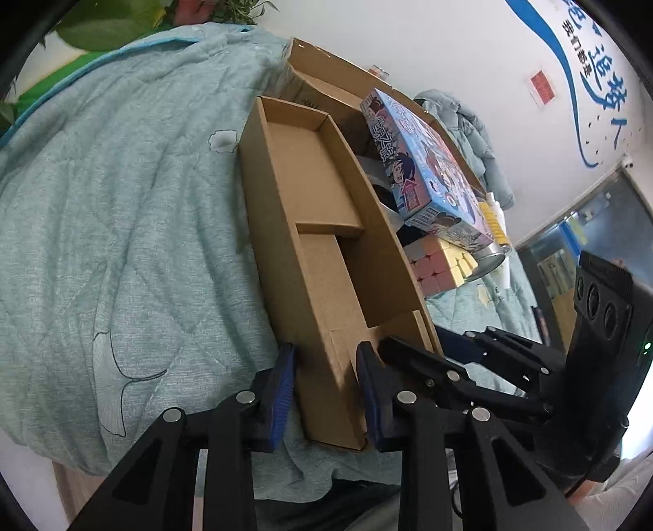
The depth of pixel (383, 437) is 62 mm.
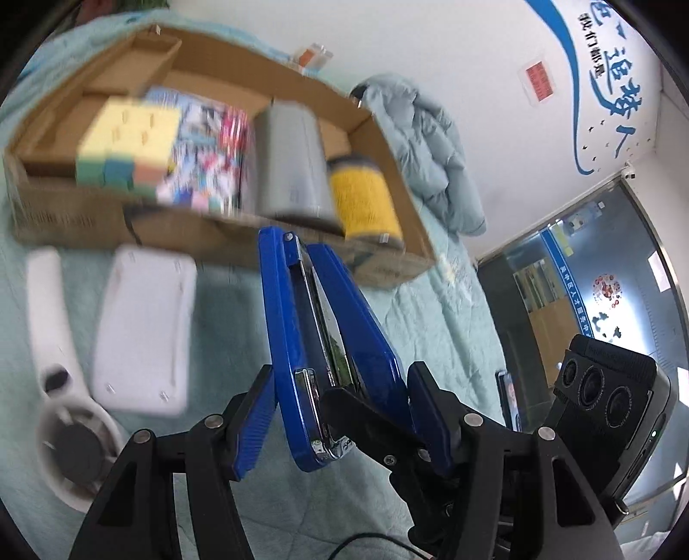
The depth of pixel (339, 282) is 139 mm.
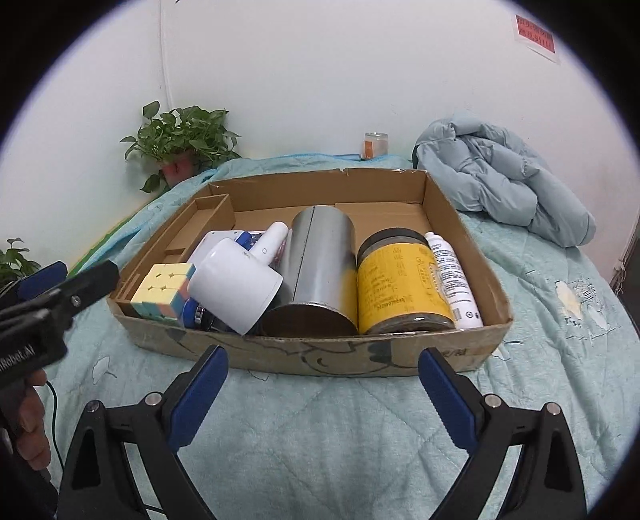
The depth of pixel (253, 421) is 182 mm.
